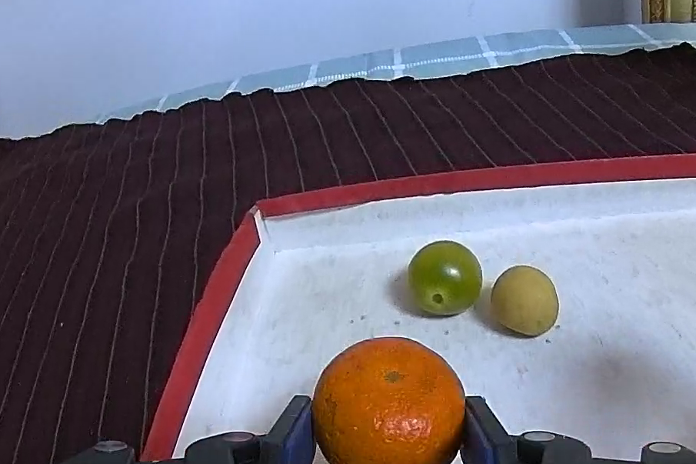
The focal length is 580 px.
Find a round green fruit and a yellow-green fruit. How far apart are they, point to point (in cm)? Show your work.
Round green fruit: pixel (446, 275), depth ≈ 24.8 cm
Yellow-green fruit: pixel (523, 295), depth ≈ 23.6 cm
Gap across the image ≈ 3.2 cm
Depth gap = 24.8 - 23.6 = 1.2 cm
Distance = √(gap across the image² + depth gap²) = √(3.2² + 1.2²) = 3.4 cm
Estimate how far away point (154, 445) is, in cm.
19.0
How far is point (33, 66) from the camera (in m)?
0.864
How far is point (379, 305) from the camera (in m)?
0.276
